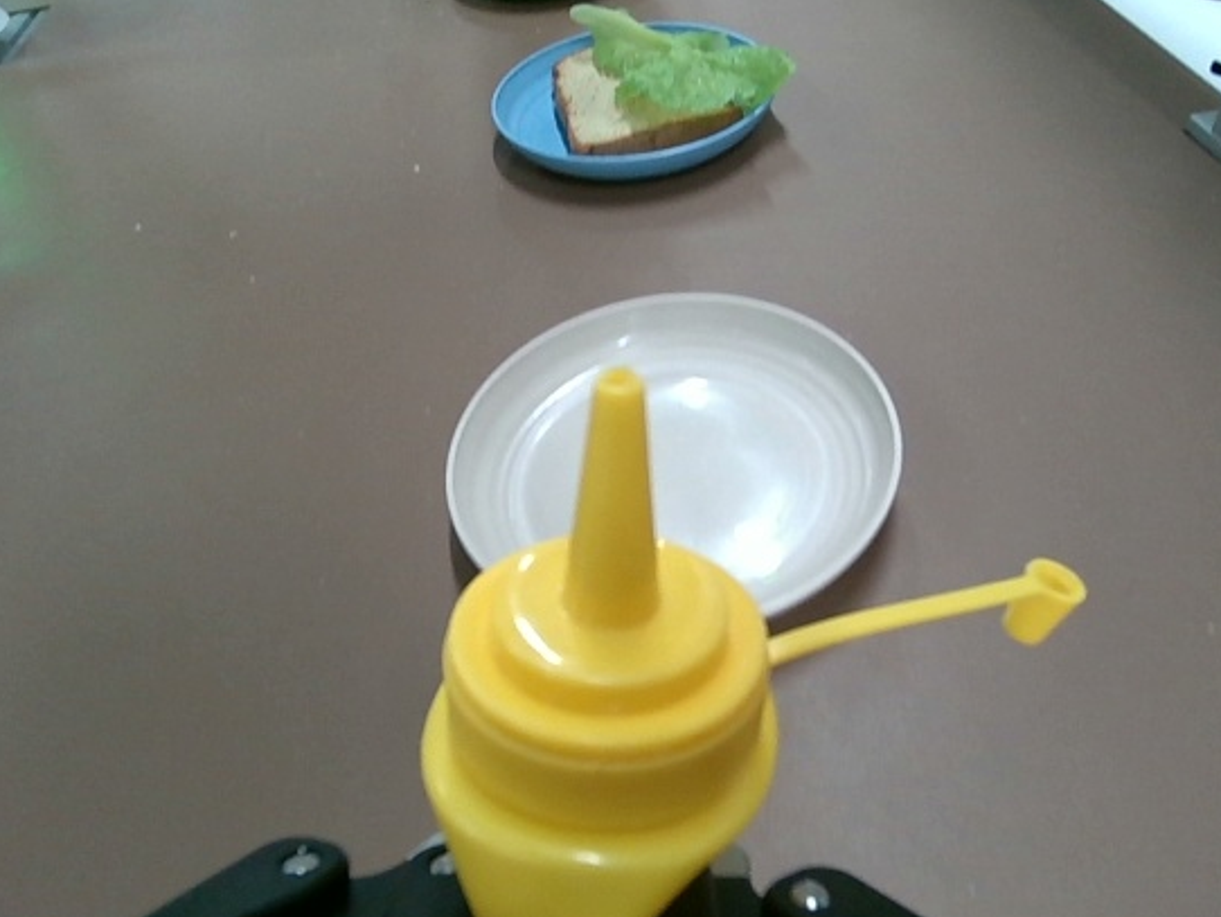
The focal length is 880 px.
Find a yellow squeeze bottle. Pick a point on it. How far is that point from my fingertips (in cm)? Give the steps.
Where the fingertips would meet: at (619, 803), depth ≈ 16.4 cm
Yellow squeeze bottle: at (598, 746), depth ≈ 9.1 cm
Ahead = object depth − fingertip depth = 9.1 − 16.4 = -7.3 cm
Right of the fingertips ≈ 0.3 cm
Down from the fingertips ≈ -3.2 cm
Distance = √(ahead² + right² + down²) = √((-7.3)² + 0.3² + (-3.2)²) = 8.0 cm
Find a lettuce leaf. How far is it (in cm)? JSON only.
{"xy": [679, 70], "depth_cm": 56.5}
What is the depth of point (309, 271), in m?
0.536
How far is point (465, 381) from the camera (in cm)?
45.7
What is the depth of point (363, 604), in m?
0.372
